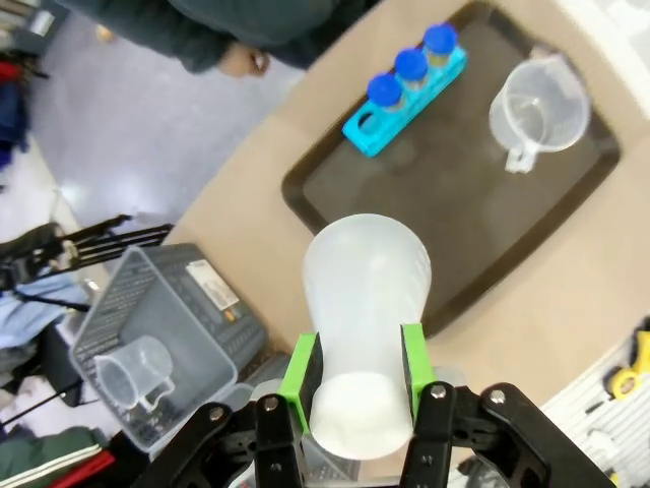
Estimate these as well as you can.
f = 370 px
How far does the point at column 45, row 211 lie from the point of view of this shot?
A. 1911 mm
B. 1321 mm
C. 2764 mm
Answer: A. 1911 mm
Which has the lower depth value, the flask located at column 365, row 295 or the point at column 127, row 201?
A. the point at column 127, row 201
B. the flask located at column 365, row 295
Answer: B. the flask located at column 365, row 295
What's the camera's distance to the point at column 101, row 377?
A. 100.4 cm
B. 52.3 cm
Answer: B. 52.3 cm
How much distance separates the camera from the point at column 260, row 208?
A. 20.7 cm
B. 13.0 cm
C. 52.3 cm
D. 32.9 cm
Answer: C. 52.3 cm
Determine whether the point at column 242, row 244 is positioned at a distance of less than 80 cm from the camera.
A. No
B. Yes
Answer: B. Yes
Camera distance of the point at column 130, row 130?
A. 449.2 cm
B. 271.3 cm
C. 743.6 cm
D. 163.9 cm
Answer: D. 163.9 cm
